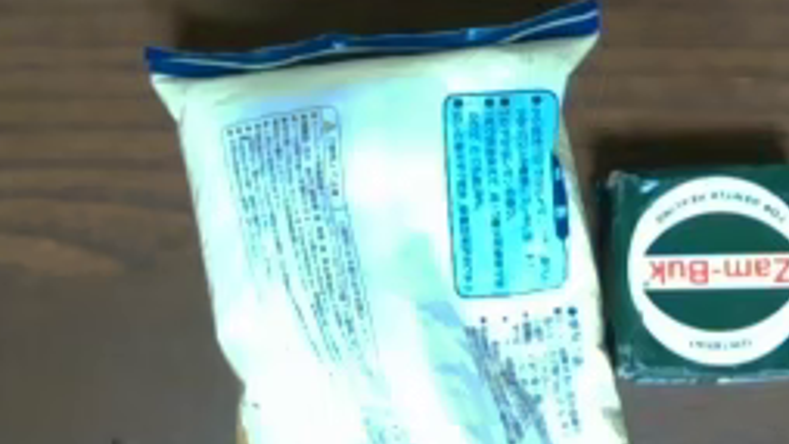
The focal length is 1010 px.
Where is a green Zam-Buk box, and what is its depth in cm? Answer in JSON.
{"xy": [716, 256], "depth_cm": 29.8}
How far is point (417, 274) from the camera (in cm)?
28.5
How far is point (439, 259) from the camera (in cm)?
28.9
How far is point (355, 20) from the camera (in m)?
0.331
